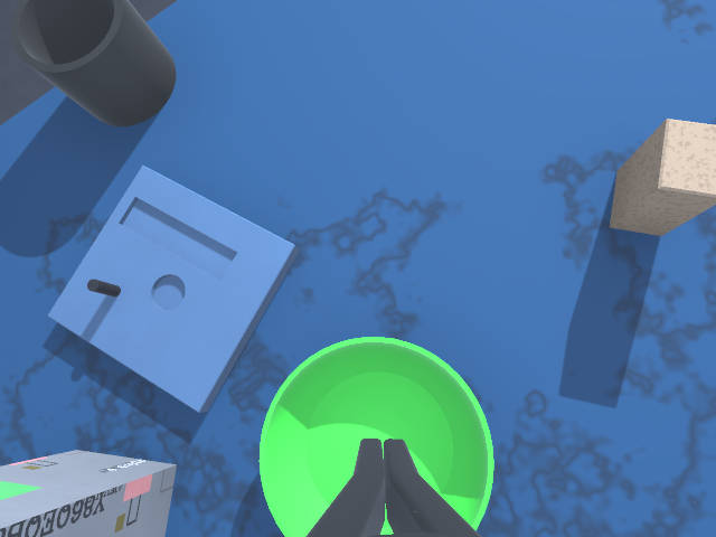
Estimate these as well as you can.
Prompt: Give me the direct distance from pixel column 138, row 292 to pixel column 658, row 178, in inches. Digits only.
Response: 8.9

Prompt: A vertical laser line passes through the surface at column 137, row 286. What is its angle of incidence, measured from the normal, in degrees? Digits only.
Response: 0

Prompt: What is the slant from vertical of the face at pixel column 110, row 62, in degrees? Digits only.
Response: 0

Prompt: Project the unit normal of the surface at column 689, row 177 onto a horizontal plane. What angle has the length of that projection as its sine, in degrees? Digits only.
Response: 0

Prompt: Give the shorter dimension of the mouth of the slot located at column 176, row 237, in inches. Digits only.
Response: 0.6

